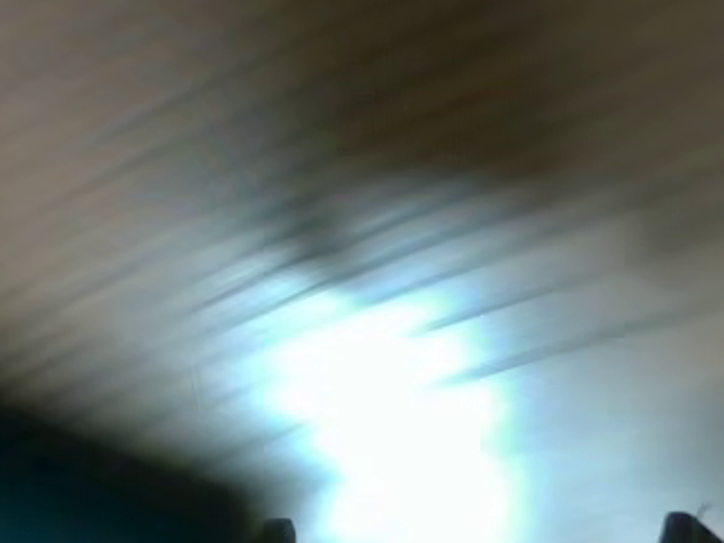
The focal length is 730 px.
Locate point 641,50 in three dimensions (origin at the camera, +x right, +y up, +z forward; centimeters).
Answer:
(4.4, 3.5, 11.0)

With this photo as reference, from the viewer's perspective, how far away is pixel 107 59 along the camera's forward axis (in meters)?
0.124

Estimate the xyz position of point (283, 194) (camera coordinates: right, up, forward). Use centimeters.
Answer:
(-1.3, 1.3, 12.7)

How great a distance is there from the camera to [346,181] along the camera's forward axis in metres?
0.125

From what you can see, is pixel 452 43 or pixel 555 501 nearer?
pixel 452 43

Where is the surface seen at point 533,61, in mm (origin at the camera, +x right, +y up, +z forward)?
(27, 33, 114)

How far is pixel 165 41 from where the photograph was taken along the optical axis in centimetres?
12.1

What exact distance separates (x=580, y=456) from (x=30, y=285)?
106 mm

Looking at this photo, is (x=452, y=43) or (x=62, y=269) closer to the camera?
(x=452, y=43)

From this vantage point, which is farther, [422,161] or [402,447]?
[402,447]

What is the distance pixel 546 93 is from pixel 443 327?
4.5 cm

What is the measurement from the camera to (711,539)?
0.077 metres

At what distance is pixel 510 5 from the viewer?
0.111 m

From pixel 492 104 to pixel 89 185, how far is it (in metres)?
0.069

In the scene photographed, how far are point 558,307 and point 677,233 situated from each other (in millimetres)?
24

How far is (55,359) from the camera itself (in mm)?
145

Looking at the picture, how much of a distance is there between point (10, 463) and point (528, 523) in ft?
0.343

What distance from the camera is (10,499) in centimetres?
15.8

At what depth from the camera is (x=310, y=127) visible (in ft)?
0.403

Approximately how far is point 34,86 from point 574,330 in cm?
9.8

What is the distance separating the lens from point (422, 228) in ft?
0.413
